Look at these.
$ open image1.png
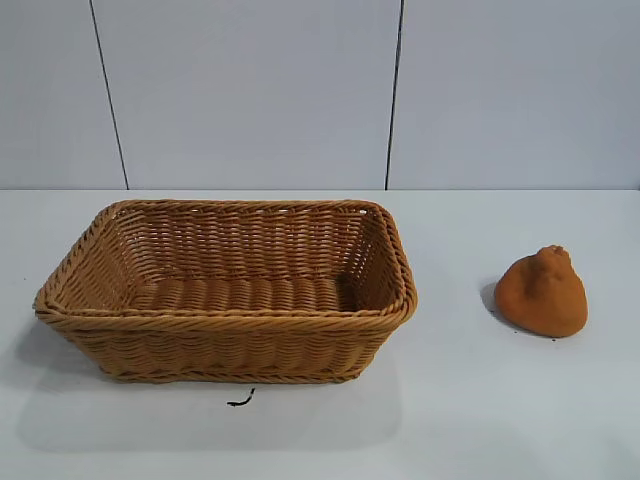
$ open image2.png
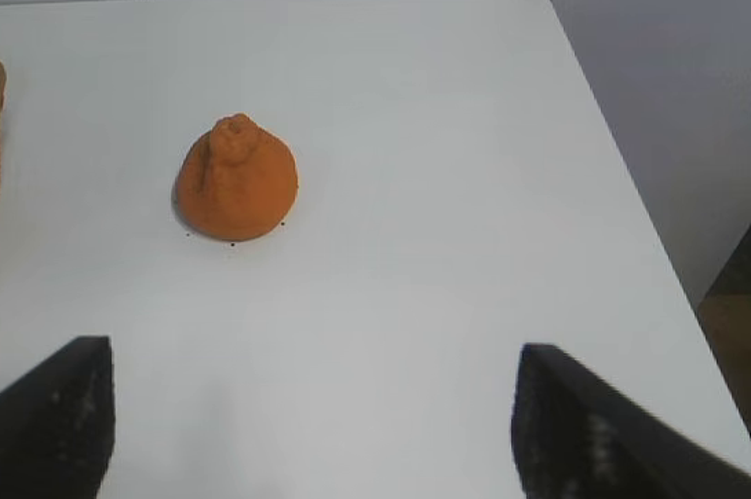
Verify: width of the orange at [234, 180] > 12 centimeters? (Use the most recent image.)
no
